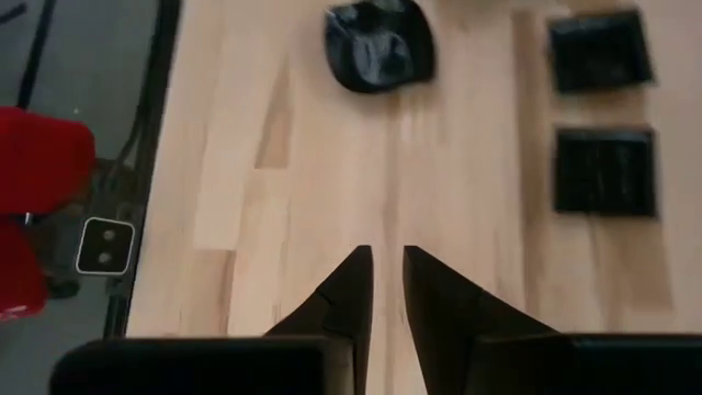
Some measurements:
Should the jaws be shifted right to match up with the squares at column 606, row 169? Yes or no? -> yes
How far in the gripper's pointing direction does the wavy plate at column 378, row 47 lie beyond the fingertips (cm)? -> approx. 21.3 centimeters
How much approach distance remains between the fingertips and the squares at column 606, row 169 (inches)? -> approx. 5.5 inches
